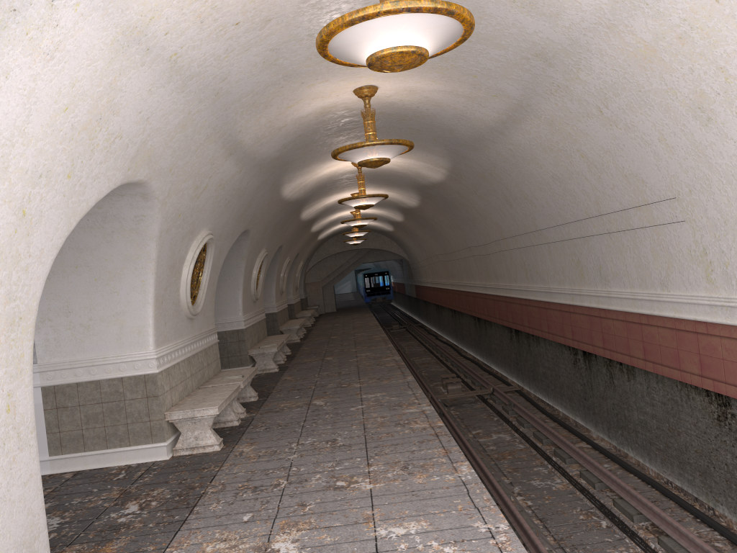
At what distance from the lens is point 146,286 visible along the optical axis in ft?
23.1

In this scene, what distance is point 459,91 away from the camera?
24.8ft

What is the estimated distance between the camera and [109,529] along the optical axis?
16.8 feet

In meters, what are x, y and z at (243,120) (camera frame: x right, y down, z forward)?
(-1.35, -1.68, 6.89)

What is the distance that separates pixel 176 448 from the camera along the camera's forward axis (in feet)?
23.7

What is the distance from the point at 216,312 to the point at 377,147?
23.0 feet

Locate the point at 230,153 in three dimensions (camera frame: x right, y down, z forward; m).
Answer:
(-1.62, -1.45, 7.51)

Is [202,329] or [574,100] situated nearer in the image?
[574,100]

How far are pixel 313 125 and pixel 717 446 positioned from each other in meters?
6.14

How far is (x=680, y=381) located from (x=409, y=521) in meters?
3.93

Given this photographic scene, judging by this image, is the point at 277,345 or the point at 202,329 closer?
the point at 202,329

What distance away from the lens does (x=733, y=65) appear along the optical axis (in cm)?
433

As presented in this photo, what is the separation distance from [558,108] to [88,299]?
18.0ft

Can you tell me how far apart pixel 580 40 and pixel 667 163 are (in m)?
1.47

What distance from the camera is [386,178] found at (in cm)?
1489

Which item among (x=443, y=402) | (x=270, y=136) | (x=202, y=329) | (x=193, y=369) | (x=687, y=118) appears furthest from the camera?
(x=443, y=402)

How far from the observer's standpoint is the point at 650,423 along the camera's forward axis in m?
7.75

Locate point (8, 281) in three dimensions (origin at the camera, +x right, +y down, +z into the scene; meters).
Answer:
(-2.26, 0.03, 4.01)

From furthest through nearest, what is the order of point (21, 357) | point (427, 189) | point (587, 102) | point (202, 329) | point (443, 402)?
1. point (427, 189)
2. point (443, 402)
3. point (202, 329)
4. point (587, 102)
5. point (21, 357)

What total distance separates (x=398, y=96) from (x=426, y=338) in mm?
17145

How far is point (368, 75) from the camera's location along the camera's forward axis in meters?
7.20

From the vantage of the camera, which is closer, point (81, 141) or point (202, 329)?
point (81, 141)

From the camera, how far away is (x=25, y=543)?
161 inches
